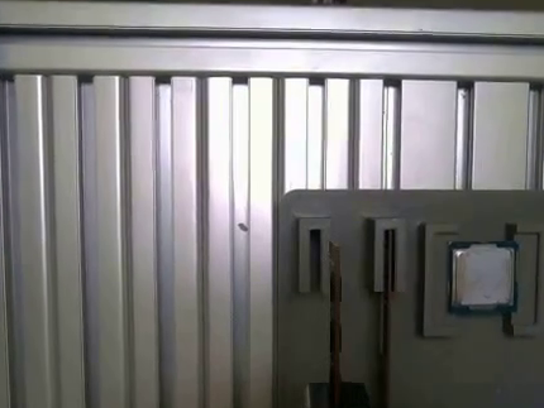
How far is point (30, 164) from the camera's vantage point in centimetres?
26.4

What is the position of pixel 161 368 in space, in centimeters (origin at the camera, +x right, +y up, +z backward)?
(-5.9, -8.8, -26.3)

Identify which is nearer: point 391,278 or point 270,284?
point 391,278

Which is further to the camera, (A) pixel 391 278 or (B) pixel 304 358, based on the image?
(B) pixel 304 358

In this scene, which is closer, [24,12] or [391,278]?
[391,278]

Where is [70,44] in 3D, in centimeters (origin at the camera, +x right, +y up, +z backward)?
(-10.3, 8.1, -26.5)

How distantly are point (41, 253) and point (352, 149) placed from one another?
0.564 feet

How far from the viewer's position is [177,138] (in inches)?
10.43

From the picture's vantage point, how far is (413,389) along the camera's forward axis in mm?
256

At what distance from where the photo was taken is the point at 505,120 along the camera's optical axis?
26.5 centimetres

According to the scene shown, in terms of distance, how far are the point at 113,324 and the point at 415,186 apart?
6.92 inches

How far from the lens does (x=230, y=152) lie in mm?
265

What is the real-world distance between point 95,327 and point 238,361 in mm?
78

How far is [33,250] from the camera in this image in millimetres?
263

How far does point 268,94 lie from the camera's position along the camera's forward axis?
0.266 metres

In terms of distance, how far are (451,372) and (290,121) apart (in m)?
0.158

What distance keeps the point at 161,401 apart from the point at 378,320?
0.408 feet

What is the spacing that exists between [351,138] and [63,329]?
182 mm

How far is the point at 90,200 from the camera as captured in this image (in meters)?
0.265

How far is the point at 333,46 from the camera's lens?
0.268 metres

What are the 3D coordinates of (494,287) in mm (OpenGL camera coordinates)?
(113, -42, -246)
